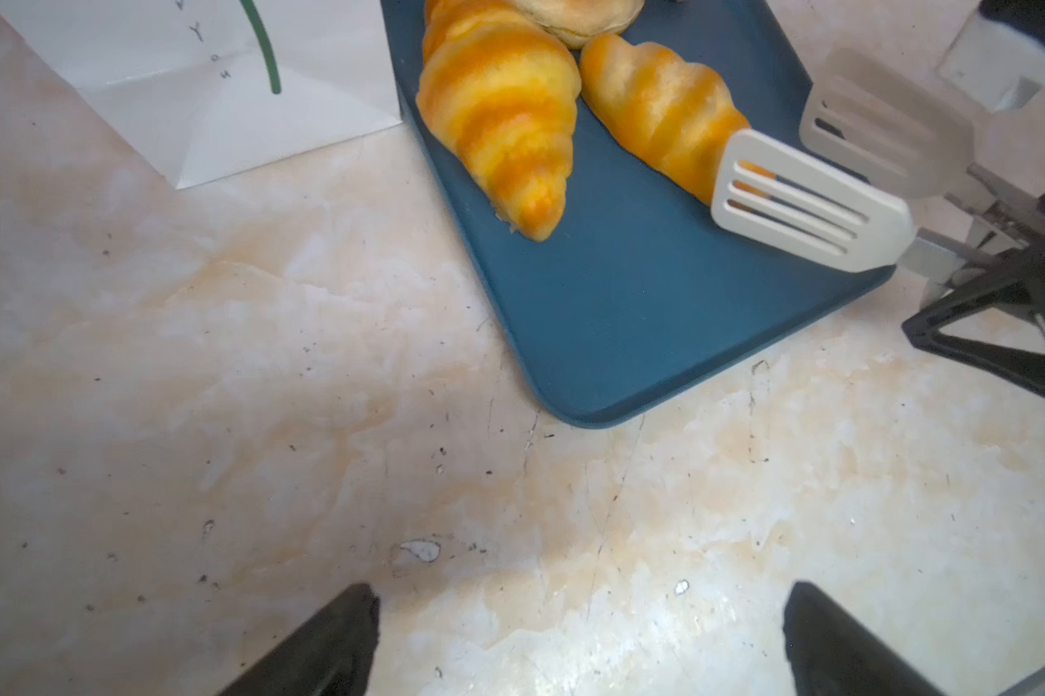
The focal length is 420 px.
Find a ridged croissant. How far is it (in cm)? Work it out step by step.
Location: (498, 91)
Endpoints: (419, 110), (574, 125)
Apparent span = sqrt((574 - 419)^2 + (125 - 110)^2) = 156 px
Physical span ≈ 7.6 cm
Distance from the camera = focal length * physical span / apparent span = 420 * 7.6 / 156 = 20.5 cm
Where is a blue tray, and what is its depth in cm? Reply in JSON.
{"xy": [643, 300], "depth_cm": 23.8}
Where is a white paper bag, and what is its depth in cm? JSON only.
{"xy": [165, 63], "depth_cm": 15.3}
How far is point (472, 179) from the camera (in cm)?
22.8
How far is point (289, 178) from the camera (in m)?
0.21
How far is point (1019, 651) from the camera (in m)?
0.25
